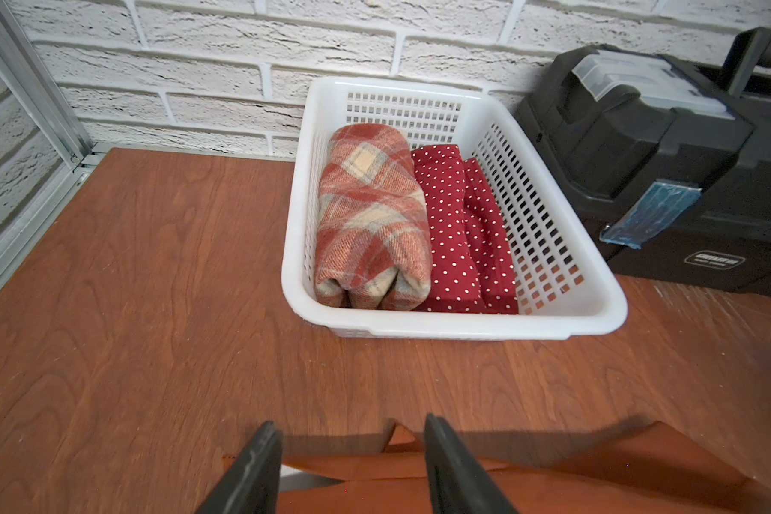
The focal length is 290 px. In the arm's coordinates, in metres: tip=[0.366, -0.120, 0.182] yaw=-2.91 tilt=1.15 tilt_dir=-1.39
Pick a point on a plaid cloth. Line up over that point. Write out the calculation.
Plaid cloth: at (375, 263)
Spot straight below the gripper: (333, 474)
Gap right in the picture ≈ 0.024 m
Gap up in the picture ≈ 0.127 m
Picture right, in the arm's axes = (cos(yaw), sin(yaw)) = (cos(-2.91), sin(-2.91)) = (-0.973, -0.230)
Picture up, in the arm's axes = (-sin(yaw), cos(yaw)) = (0.230, -0.973)
Move = gap right × picture right + gap up × picture up = 0.024 × (-0.973, -0.230) + 0.127 × (0.230, -0.973) = (0.006, -0.129) m
New position = tip + move = (0.366, -0.120) + (0.006, -0.129) = (0.372, -0.249) m
Distance to move = √(0.006² + (-0.129)²) = 0.129 m
Lined up before the move (within 0.02 m)? 0.129 ≥ 0.02, so no
